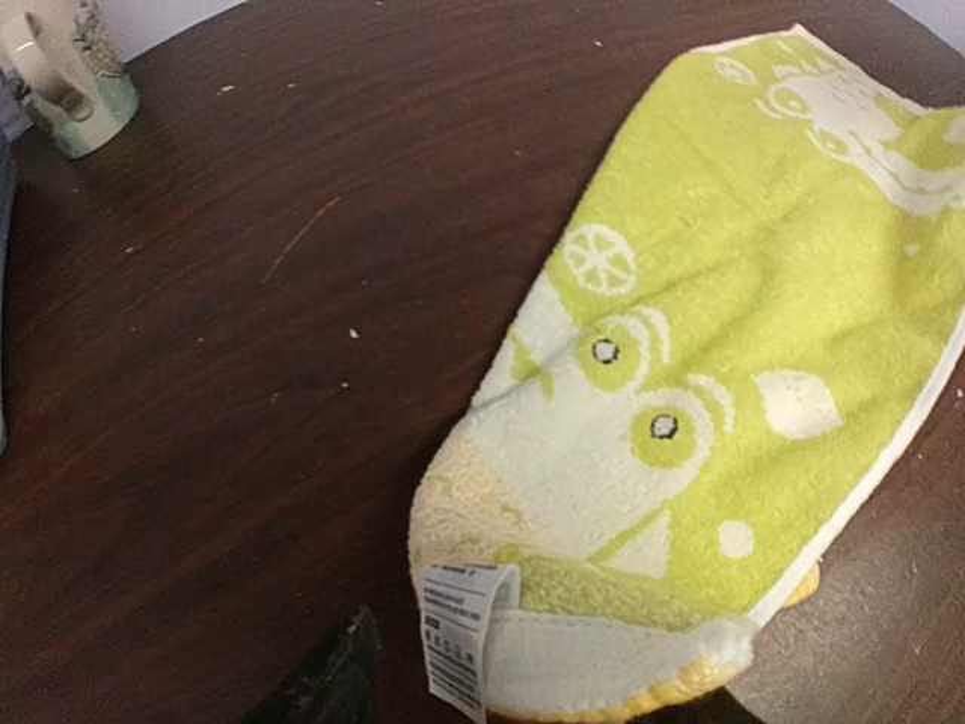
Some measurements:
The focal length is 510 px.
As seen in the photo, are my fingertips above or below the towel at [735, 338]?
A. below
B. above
A
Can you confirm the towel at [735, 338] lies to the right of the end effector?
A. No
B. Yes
B
